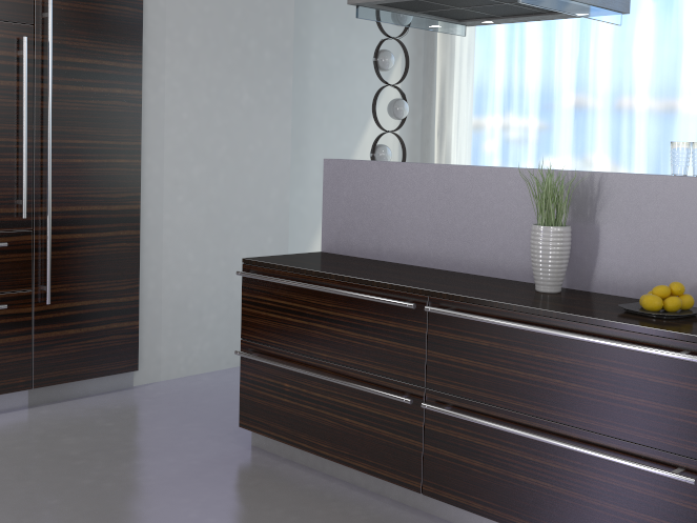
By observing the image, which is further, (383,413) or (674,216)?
(383,413)

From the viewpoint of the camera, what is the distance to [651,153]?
6.33 metres

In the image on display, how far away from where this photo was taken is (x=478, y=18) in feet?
15.5

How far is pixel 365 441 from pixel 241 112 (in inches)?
101

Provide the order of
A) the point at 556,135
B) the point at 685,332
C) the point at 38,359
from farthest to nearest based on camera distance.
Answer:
the point at 556,135
the point at 38,359
the point at 685,332

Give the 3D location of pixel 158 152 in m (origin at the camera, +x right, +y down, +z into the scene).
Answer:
(-1.05, -0.61, 5.21)

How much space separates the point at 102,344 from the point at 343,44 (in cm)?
331

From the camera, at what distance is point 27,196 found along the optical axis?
466cm

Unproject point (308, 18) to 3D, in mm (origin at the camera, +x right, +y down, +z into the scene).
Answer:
(-301, -1829, 6964)

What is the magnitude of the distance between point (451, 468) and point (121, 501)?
4.14 ft

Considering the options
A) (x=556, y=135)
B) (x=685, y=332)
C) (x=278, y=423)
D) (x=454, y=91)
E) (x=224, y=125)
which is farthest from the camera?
(x=454, y=91)

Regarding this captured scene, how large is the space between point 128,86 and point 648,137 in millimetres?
3514

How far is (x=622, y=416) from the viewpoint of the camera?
9.38 ft

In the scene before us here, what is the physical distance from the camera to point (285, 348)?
13.1ft

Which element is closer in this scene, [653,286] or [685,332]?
[685,332]

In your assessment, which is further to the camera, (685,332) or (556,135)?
(556,135)

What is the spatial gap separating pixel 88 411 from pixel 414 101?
4.19 meters

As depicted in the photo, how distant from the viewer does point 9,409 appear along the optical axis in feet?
15.7

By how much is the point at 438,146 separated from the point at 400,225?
146 inches

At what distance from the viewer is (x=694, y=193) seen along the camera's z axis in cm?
312

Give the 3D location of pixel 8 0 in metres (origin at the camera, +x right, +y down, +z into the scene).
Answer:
(-1.61, -1.24, 4.47)

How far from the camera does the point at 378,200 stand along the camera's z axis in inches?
165

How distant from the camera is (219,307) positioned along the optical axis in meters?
5.62
